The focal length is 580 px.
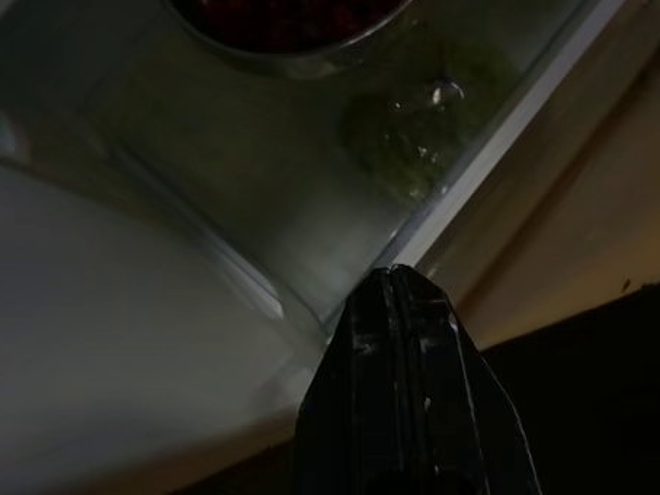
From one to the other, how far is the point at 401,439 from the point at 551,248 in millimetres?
637

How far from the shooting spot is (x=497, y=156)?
30.6 centimetres

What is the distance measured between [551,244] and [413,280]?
61.1 cm

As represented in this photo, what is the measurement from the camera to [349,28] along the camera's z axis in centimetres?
34.9

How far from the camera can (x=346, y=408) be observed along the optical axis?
0.076 meters

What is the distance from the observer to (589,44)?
30.4 cm

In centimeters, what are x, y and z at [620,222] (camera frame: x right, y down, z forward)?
(33.1, -2.8, 64.2)

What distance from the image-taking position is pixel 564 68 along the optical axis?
29.9cm

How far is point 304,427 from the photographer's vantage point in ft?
0.249

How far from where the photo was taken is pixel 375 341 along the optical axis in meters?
0.083

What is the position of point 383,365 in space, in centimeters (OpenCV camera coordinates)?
(0.7, 1.6, 7.9)

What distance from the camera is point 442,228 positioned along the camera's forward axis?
0.307 meters

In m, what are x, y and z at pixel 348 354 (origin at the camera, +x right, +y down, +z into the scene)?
(0.003, 0.015, 0.083)

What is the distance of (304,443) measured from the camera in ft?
0.241

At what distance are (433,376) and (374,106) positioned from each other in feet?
1.350
